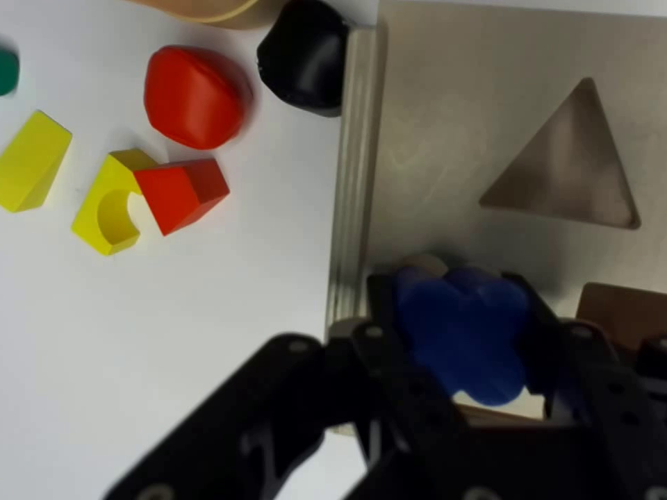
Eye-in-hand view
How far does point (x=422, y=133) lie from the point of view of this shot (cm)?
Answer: 17.4 centimeters
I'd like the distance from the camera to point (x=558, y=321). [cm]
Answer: 12.8 centimeters
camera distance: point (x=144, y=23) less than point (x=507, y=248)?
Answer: no
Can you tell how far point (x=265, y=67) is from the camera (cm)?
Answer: 25.1 centimeters
